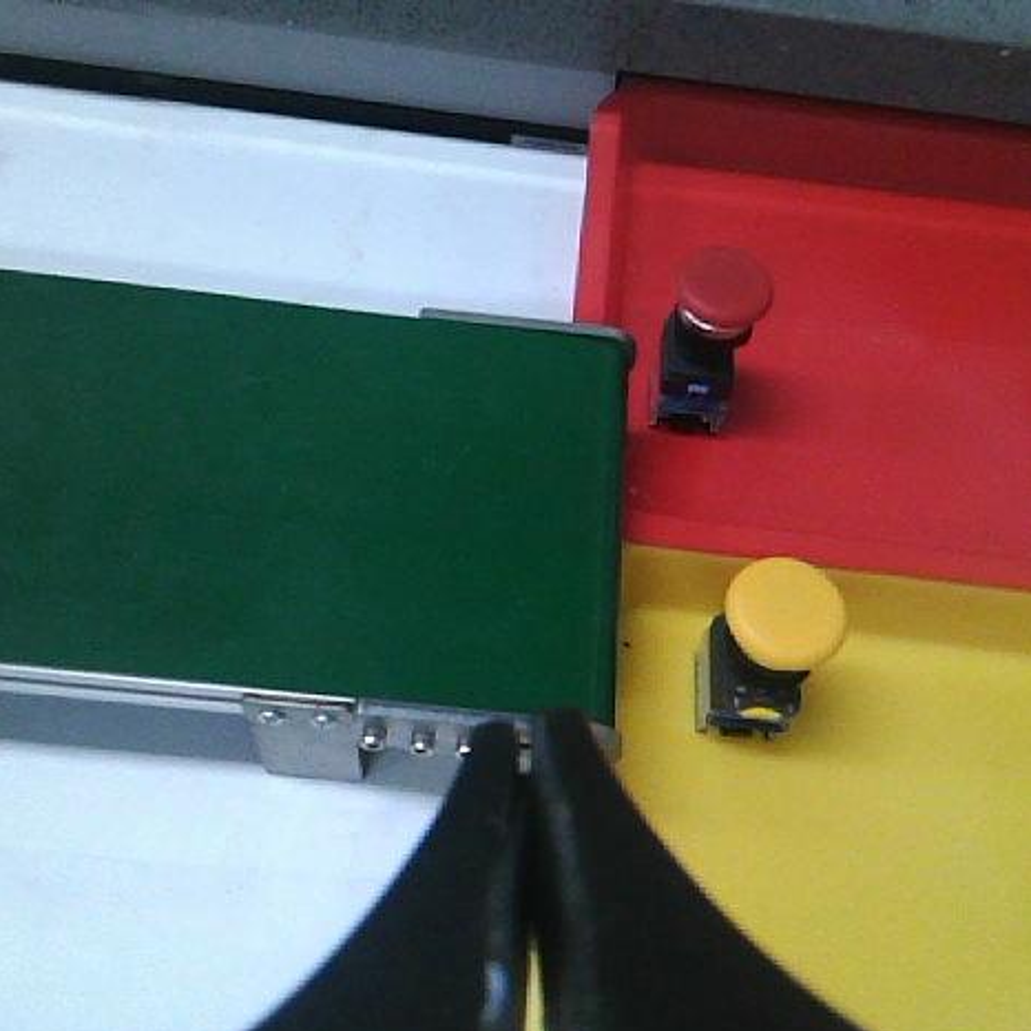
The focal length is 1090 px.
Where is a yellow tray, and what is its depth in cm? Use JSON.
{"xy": [981, 846], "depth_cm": 37.8}
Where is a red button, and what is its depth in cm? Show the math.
Position in the image: (726, 288)
Edges: (678, 288), (771, 288)
Span in the image = 771 - 678 = 93 px
Actual span ≈ 3.4 cm
Distance from the camera = focal length · actual span / span in the image = 1090 · 3.4 / 93 = 39.8 cm
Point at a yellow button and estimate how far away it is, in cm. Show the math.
Position in the image: (784, 609)
Edges: (726, 613), (844, 613)
Span in the image = 844 - 726 = 118 px
Actual span ≈ 3.6 cm
Distance from the camera = focal length · actual span / span in the image = 1090 · 3.6 / 118 = 33.3 cm
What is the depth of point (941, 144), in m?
0.516
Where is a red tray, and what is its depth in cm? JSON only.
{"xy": [985, 392], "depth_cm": 48.2}
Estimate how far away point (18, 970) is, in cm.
34.0
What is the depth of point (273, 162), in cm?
52.8
